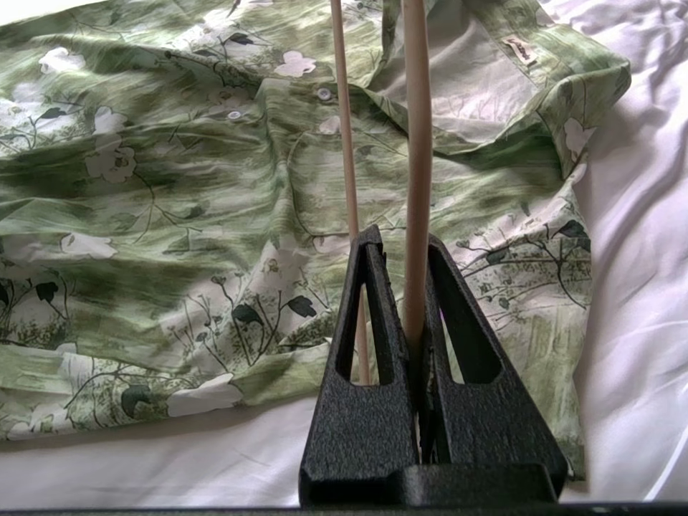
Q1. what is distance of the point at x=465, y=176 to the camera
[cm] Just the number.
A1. 38.6

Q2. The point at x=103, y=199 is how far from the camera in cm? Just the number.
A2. 40.8

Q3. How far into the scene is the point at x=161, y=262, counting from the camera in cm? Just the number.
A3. 35.8

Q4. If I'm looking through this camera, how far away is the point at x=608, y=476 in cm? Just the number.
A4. 28.3

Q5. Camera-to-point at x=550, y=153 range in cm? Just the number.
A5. 37.9

